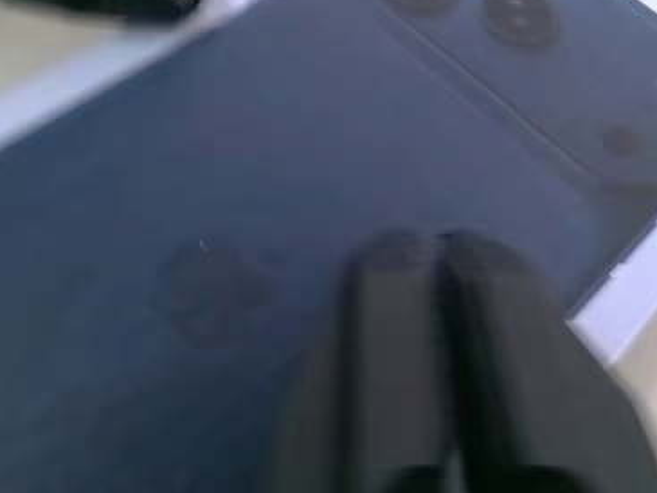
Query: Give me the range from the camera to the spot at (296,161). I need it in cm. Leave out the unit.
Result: 10.9
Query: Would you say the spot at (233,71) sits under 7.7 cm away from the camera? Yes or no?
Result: no
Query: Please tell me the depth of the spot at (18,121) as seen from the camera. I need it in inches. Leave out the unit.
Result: 4.4
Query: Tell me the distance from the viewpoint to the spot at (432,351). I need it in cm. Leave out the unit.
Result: 6.9
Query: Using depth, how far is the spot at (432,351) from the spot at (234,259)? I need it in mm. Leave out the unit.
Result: 40
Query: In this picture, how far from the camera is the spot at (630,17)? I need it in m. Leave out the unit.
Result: 0.131
